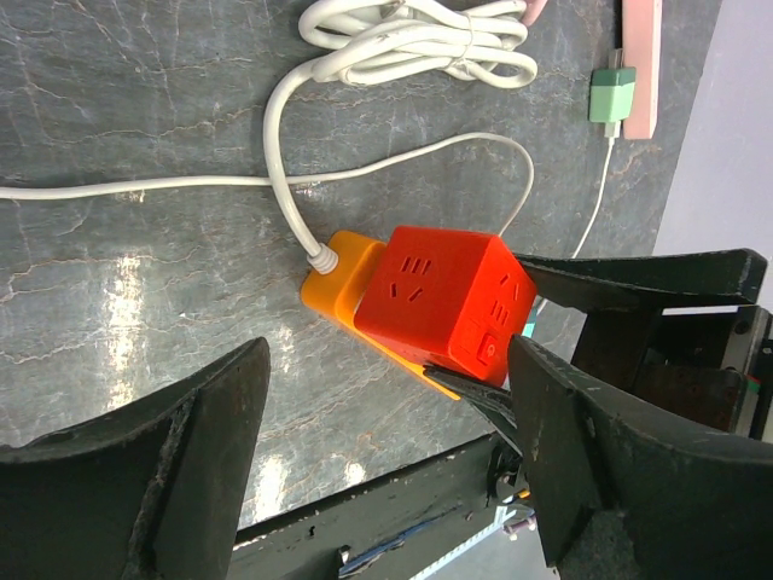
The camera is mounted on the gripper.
If a detector's box slid from the orange socket block at pixel (449, 295) onto the glossy yellow cube socket at pixel (333, 295) by mistake, did it slide right or left?
left
Looking through the camera, which side of the glossy yellow cube socket at pixel (333, 295) does the orange socket block at pixel (449, 295) not sit on, right or left?
left
